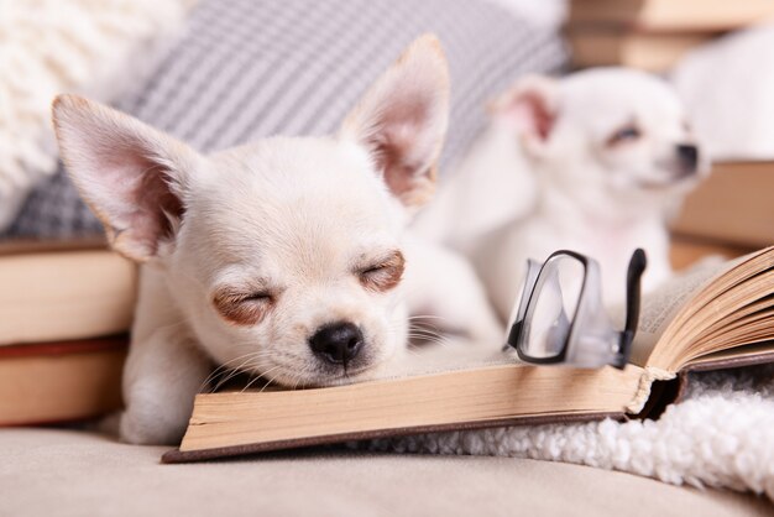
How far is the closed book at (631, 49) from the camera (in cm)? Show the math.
Edge pixels: (568, 34), (711, 39)
Real size ≈ 9.0 cm
Size in the image = √((711 - 568)² + (39 - 34)²) = 143 px
Focal length ≈ 1370 px
Depth = focal length × real size / size in the image = 1370 × 9.0 / 143 = 86.2 cm
